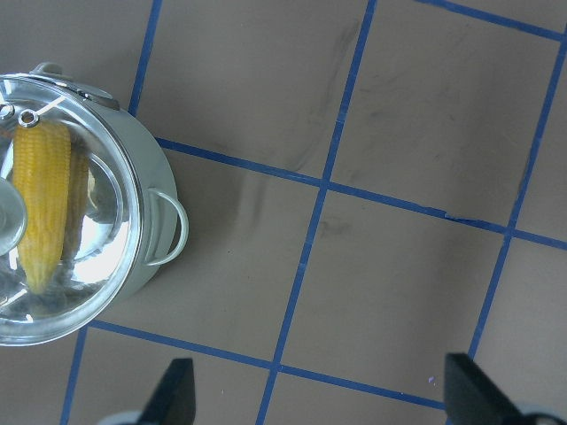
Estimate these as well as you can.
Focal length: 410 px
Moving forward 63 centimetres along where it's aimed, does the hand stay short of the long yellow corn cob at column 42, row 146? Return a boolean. false
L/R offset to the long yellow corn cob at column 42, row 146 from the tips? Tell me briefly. Best guess: 25.1 centimetres left.
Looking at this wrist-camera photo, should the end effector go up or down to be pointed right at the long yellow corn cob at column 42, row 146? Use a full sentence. It has to go up to point at the long yellow corn cob at column 42, row 146.
